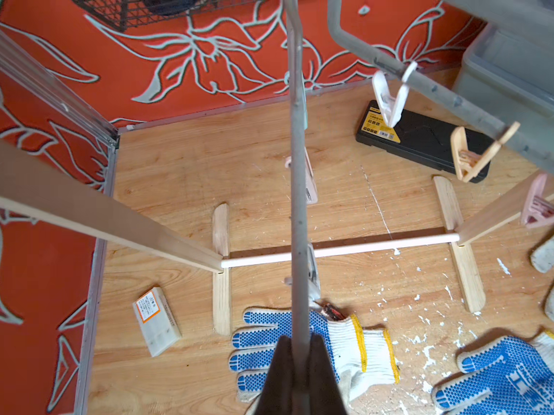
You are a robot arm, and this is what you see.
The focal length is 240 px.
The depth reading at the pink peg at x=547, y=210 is 207mm.
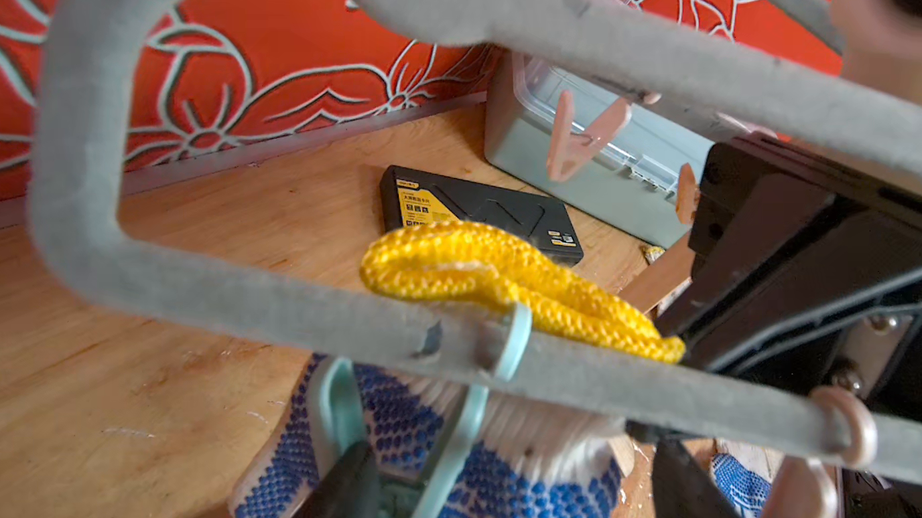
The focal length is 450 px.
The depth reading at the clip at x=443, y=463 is 95mm.
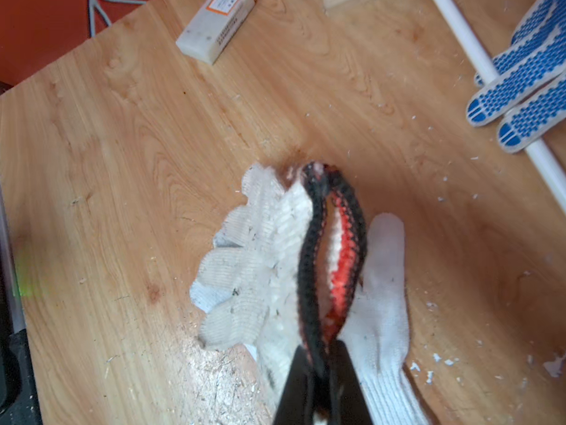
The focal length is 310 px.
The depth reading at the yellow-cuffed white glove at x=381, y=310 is 236mm.
